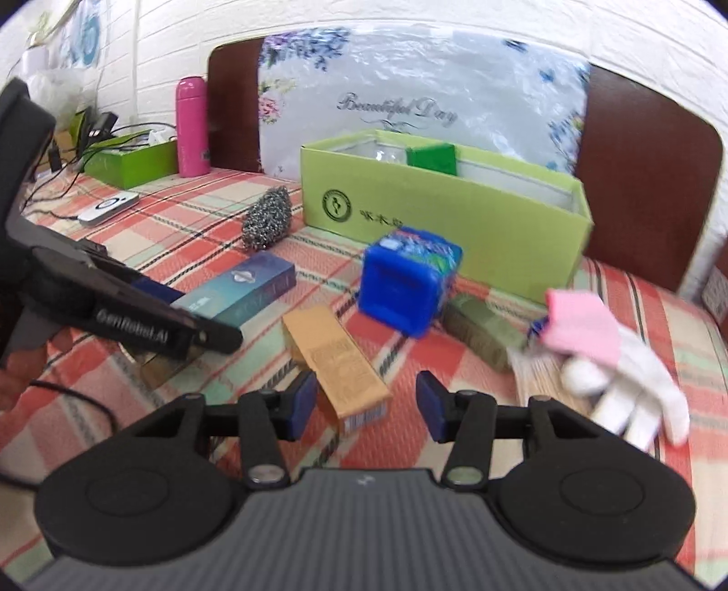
[INFO] the surface at (105, 99) / the surface at (579, 325) distance: 1.338 m
[INFO] the surface at (194, 91) z distance from camera: 0.472 m
[INFO] the surface at (523, 170) depth value: 0.351 m
[INFO] the surface at (579, 325) or the surface at (105, 99) nearer camera: the surface at (579, 325)
[INFO] point-to-point distance the surface at (523, 170)–the surface at (649, 270): 0.220 m
